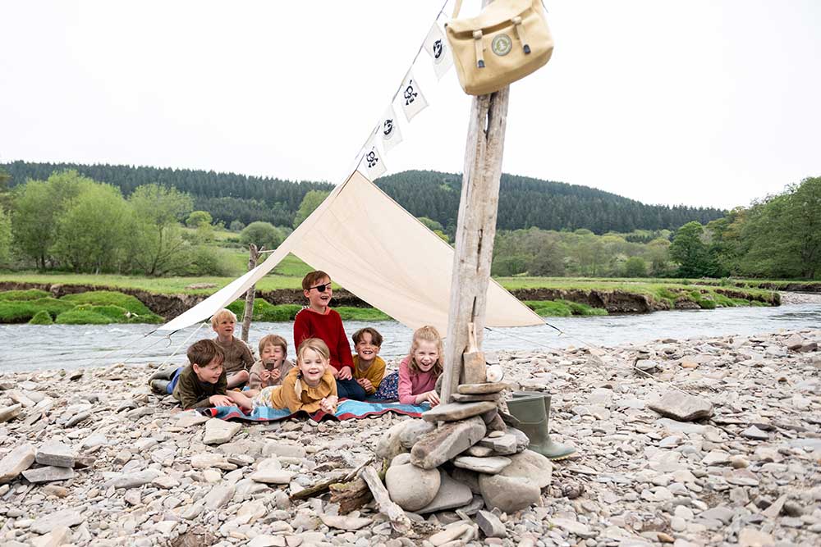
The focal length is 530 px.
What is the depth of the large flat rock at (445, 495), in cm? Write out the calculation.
Edges: (444, 470), (418, 513)
True size: about 26.4 cm
Apparent size = sqrt((444 - 418)^2 + (513 - 470)^2) = 50 px
Depth = focal length * true size / apparent size = 530 * 26.4 / 50 = 279.8 cm
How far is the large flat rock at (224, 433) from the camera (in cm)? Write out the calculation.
Edges: (204, 426), (242, 426)
True size: about 28.4 cm
Apparent size = 242 - 204 = 38 px
Depth = focal length * true size / apparent size = 530 * 28.4 / 38 = 396.1 cm
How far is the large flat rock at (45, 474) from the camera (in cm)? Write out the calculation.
Edges: (22, 477), (74, 470)
True size: about 32.3 cm
Apparent size = sqrt((74 - 22)^2 + (477 - 470)^2) = 52 px
Depth = focal length * true size / apparent size = 530 * 32.3 / 52 = 329.2 cm
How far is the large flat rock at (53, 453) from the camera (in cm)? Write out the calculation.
Edges: (36, 451), (76, 456)
True size: about 26.0 cm
Apparent size = sqrt((76 - 36)^2 + (456 - 451)^2) = 40 px
Depth = focal length * true size / apparent size = 530 * 26.0 / 40 = 344.5 cm
